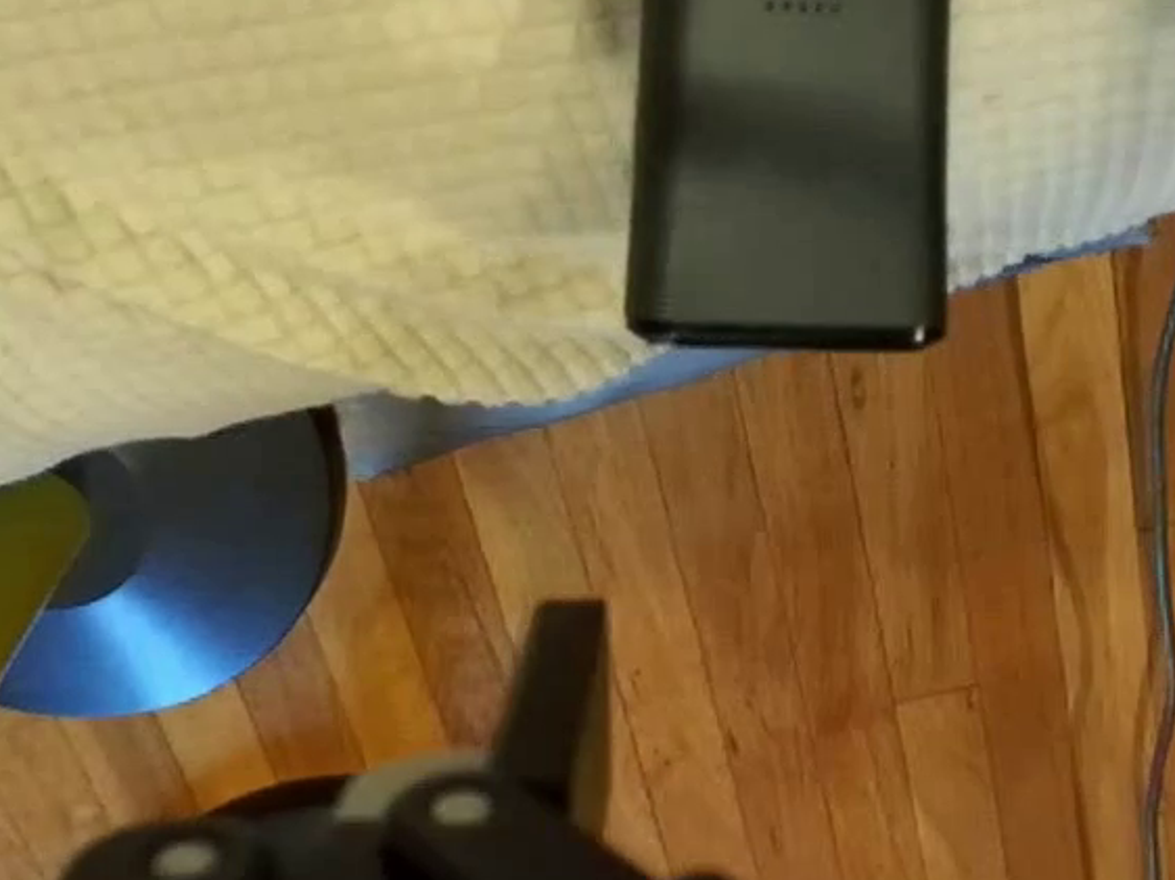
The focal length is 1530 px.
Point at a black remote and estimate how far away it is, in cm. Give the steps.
Position in the image: (797, 55)
Endpoints: (640, 39), (947, 47)
Size in pixels = √((947 - 640)² + (47 - 39)²) = 307 px
Actual size ≈ 4.8 cm
Distance from the camera = focal length · actual size / size in pixels = 1530 · 4.8 / 307 = 23.9 cm
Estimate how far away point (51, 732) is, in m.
1.067
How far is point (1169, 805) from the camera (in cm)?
118.1
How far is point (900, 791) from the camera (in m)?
1.145
